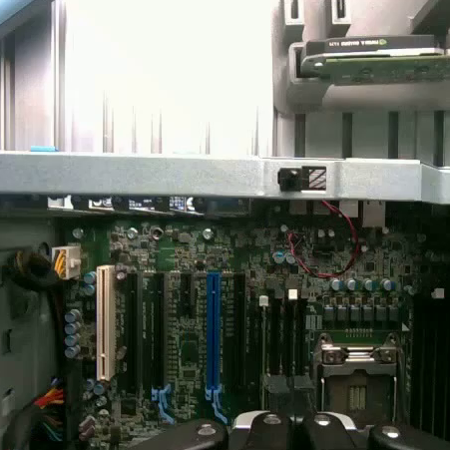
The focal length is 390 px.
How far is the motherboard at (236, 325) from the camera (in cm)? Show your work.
Physical size ≈ 27.4 cm
Edge pixels: (66, 340), (412, 311)
Size in pixels = √((412 − 66)² + (340 − 311)²) = 347 px
Depth = focal length × physical size ÷ size in pixels = 390 × 27.4 ÷ 347 = 30.8 cm
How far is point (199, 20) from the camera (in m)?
0.314
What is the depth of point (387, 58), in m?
0.250
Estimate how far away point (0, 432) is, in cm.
24.1
